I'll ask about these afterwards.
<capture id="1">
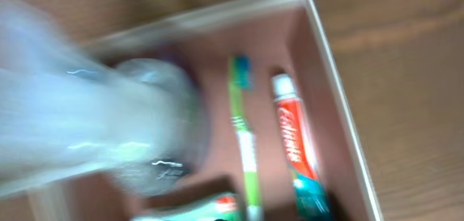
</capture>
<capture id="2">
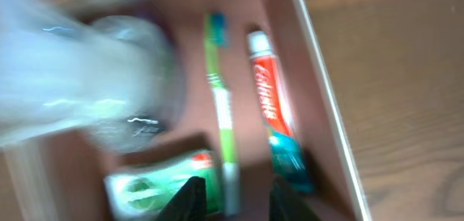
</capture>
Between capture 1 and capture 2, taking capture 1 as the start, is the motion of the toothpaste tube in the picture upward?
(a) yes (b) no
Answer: a
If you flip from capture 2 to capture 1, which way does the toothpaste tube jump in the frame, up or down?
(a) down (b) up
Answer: a
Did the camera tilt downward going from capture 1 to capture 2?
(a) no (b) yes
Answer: b
